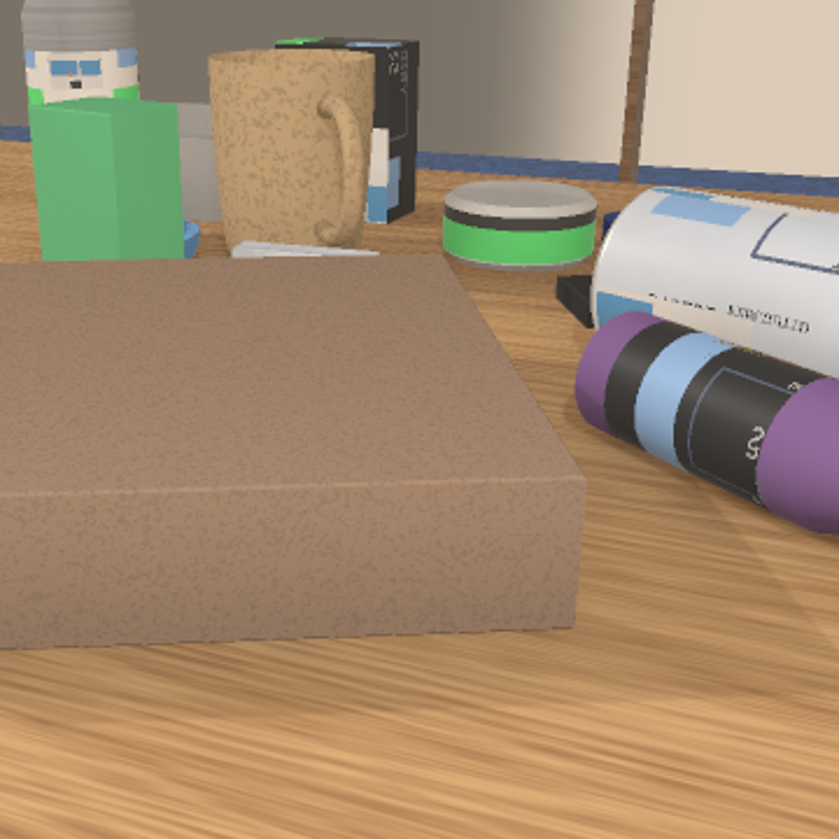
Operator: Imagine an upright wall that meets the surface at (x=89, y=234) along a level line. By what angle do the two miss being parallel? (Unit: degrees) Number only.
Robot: 0
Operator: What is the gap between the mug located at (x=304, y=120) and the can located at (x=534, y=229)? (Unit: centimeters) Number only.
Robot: 4.6
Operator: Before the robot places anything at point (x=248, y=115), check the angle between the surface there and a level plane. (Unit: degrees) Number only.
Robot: 88
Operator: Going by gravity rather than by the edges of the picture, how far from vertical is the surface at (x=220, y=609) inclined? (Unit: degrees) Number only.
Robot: 0
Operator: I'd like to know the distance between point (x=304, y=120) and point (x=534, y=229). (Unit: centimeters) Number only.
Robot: 13.7
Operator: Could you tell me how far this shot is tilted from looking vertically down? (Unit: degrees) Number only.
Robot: 68
